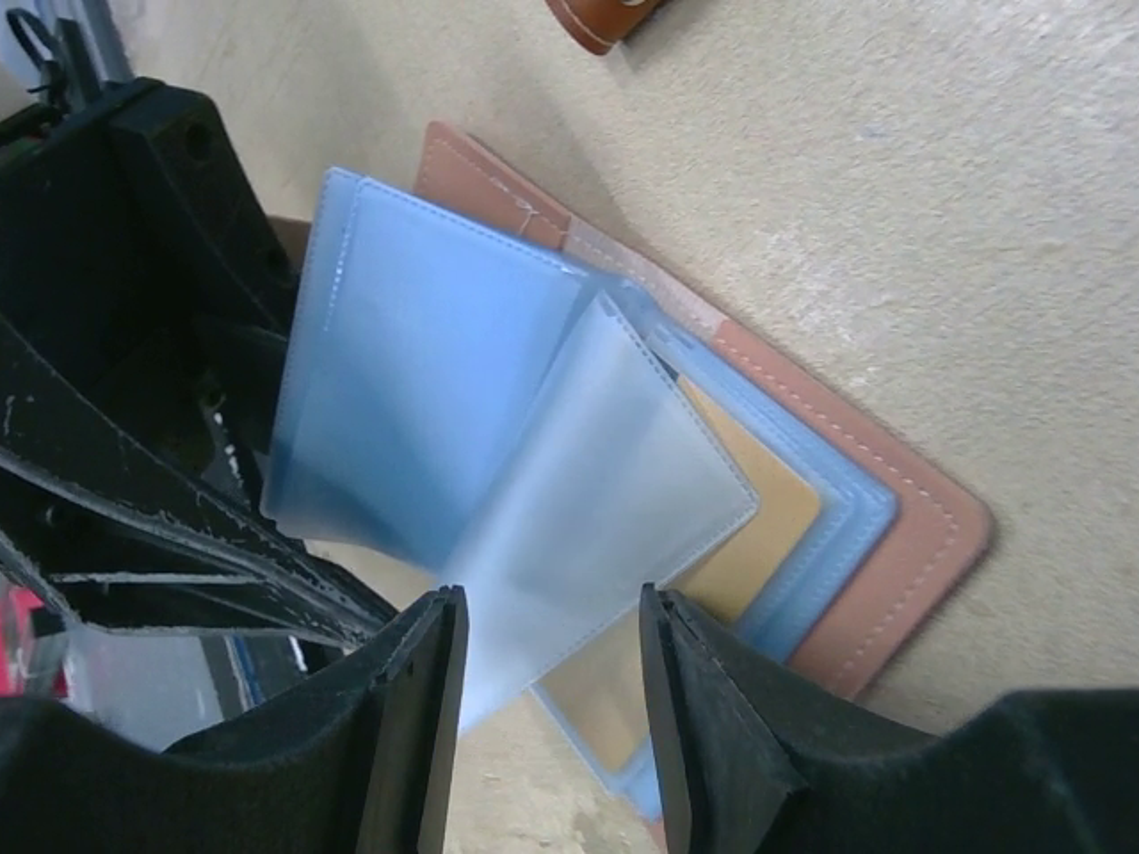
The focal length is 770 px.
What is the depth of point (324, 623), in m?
0.180
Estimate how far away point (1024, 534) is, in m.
0.115
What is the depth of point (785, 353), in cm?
14.0
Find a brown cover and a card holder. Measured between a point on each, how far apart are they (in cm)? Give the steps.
Brown cover: pixel (935, 541), depth ≈ 12.4 cm
Card holder: pixel (495, 445), depth ≈ 17.5 cm
Difference in the image plane ≈ 7.7 cm
Depth difference = 17.5 − 12.4 = 5.1 cm
Total distance = √(difference in the image plane² + depth difference²) = √(7.7² + 5.1²) = 9.2 cm
